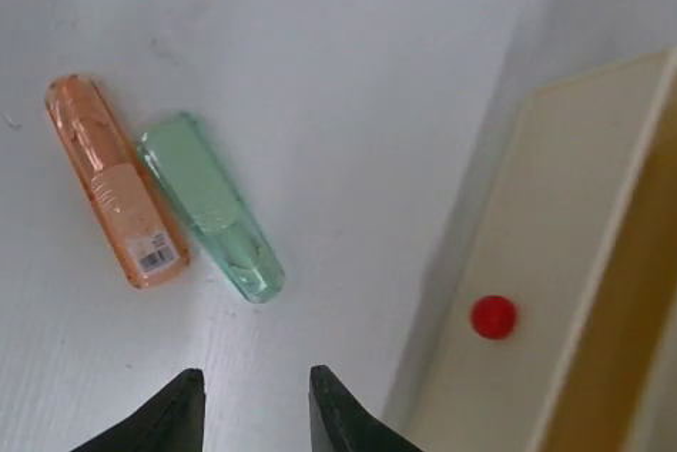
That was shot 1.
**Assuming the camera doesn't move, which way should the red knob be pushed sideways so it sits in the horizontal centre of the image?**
left

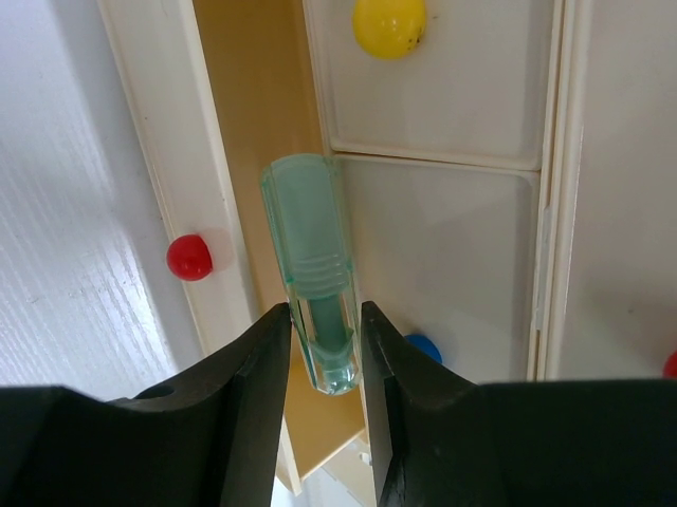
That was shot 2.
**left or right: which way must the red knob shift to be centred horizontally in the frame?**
right

